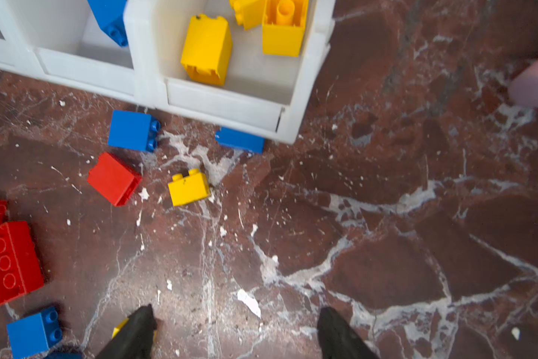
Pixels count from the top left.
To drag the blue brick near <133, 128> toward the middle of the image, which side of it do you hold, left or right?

Right

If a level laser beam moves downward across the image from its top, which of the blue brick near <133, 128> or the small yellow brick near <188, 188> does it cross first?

The blue brick

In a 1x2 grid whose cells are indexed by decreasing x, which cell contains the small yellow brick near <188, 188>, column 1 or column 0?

Column 1

